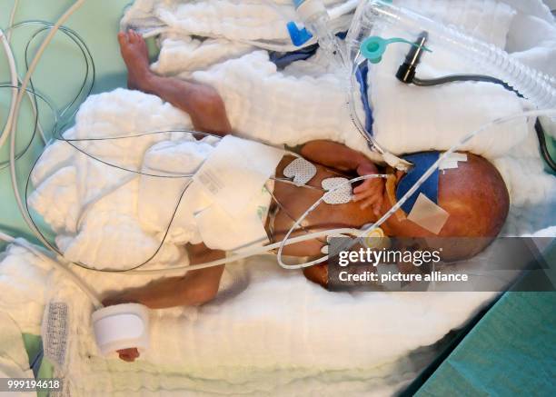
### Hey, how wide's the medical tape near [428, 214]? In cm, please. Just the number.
1.8

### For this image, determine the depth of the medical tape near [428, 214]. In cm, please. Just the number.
50.6

